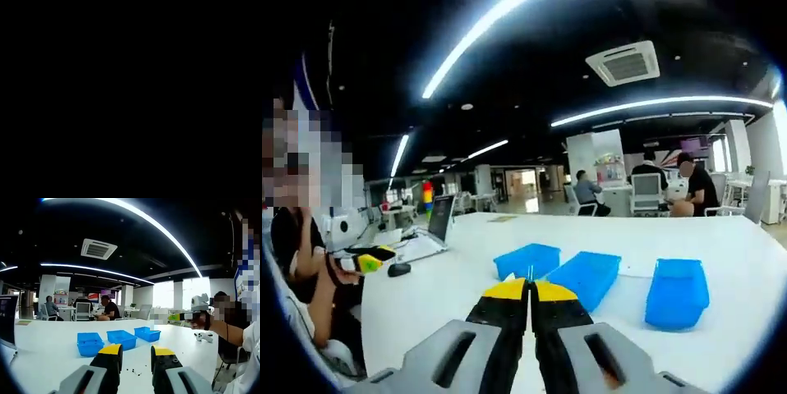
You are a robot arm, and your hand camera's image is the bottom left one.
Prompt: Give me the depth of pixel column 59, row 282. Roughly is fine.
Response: 10 ft

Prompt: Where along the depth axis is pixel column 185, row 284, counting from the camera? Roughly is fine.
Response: 14 ft

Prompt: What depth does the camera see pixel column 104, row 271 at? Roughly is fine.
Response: 13 ft

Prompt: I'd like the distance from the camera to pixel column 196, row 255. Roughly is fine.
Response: 8 ft

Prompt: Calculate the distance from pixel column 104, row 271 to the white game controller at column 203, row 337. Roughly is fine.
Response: 13 ft

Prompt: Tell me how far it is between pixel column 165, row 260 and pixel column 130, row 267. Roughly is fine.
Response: 5 ft

